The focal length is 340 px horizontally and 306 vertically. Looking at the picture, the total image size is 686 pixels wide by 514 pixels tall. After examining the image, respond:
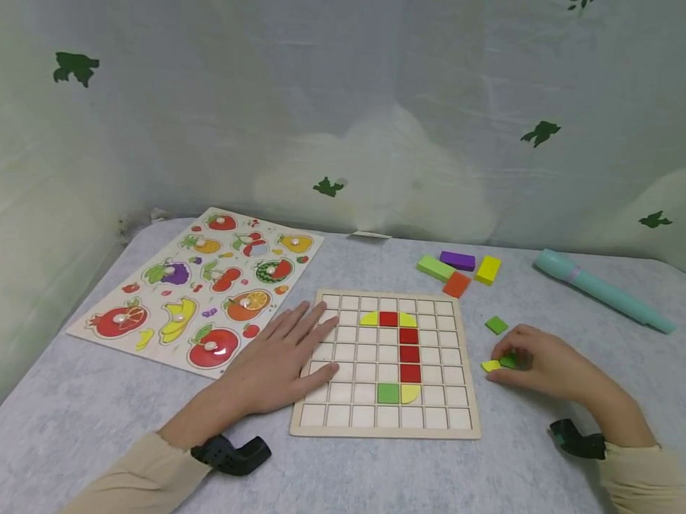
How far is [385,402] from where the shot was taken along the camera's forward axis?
16.35 inches

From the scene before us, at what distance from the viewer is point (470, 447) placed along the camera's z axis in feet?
1.25

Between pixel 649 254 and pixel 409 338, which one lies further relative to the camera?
pixel 649 254

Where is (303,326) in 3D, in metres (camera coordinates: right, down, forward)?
(-0.052, 0.106, 0.483)

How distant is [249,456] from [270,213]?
458 millimetres

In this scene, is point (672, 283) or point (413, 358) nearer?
point (413, 358)

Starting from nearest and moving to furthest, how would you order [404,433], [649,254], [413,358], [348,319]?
[404,433] < [413,358] < [348,319] < [649,254]

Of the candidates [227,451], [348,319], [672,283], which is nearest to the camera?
[227,451]

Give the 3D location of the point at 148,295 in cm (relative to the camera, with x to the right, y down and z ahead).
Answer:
(-27.1, 6.0, 53.0)

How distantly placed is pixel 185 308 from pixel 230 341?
0.295 ft

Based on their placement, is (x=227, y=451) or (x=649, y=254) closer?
(x=227, y=451)

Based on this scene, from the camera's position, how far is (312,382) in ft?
1.37

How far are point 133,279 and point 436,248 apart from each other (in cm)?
47.9

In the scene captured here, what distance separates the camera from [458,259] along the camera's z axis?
22.81 inches

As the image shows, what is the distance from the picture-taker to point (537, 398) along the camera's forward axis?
0.41m

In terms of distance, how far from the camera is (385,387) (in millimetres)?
428

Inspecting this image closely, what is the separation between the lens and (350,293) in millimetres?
535

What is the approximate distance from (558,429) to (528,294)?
0.787 ft

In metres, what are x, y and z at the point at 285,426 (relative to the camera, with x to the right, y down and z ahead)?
(-0.064, 0.215, 0.404)

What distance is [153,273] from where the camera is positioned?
1.832 feet

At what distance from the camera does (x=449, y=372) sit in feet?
1.45

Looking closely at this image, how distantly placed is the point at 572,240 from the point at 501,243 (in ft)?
0.49

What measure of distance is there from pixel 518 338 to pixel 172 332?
0.45 m
